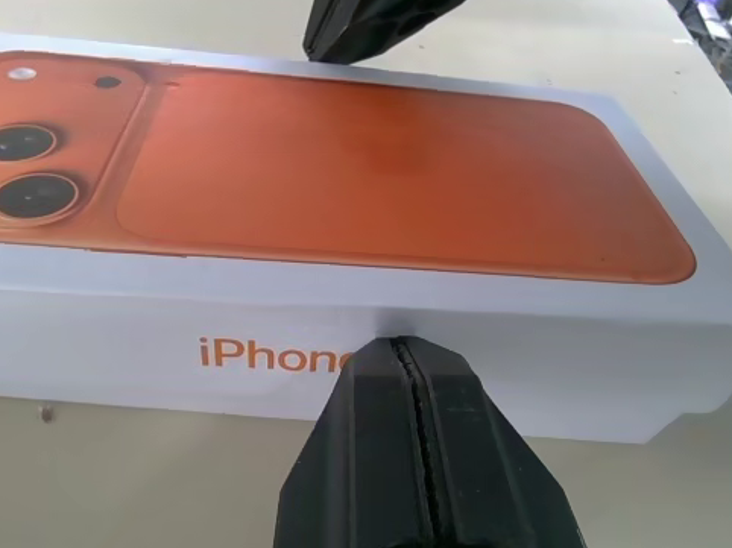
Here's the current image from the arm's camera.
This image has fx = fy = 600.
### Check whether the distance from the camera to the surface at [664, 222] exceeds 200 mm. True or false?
False

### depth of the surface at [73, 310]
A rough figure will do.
Approx. 92 mm

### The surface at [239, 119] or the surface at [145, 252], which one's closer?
The surface at [145, 252]

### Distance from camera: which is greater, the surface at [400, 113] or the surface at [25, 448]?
The surface at [400, 113]

